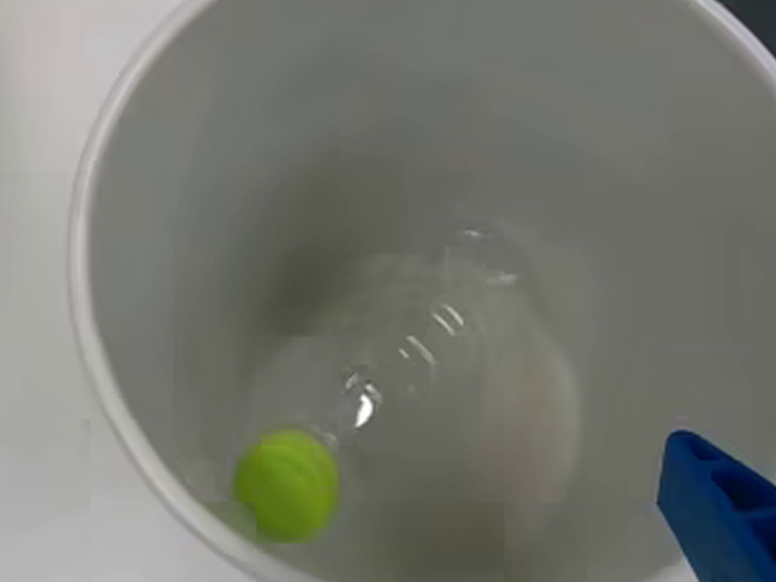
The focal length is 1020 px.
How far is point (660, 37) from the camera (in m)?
0.310
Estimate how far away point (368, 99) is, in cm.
38.7
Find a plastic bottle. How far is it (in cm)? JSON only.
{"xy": [399, 384], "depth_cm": 48.3}
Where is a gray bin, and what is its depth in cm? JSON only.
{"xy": [172, 122], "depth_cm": 31.7}
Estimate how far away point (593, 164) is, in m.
0.379
